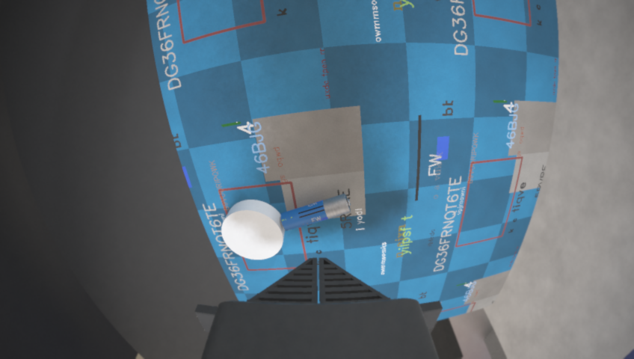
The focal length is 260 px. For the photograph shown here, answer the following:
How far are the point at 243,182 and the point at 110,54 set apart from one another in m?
0.152

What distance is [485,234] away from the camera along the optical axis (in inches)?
8.32

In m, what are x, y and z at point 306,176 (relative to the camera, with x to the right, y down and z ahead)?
(-0.008, -0.002, 0.184)

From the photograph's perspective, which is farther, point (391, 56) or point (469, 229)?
point (469, 229)

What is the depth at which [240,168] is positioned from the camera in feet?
0.596

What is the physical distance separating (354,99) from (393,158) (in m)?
0.050

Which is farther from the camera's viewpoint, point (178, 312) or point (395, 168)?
point (178, 312)

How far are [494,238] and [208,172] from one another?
0.880 feet

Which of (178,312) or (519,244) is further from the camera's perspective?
(178,312)

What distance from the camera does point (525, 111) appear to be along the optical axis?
0.158 meters

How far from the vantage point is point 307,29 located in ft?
0.460

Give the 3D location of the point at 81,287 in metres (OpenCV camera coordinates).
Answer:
(-0.506, 0.233, 0.362)

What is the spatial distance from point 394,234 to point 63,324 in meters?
0.626

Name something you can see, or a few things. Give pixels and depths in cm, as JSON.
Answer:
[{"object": "battery", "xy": [315, 212], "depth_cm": 18.2}, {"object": "cap", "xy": [253, 229], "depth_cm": 18.7}]

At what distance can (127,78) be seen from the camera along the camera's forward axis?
14.9cm

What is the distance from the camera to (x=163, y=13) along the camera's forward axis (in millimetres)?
130

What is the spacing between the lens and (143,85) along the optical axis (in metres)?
0.153

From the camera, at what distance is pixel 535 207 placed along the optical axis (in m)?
0.456
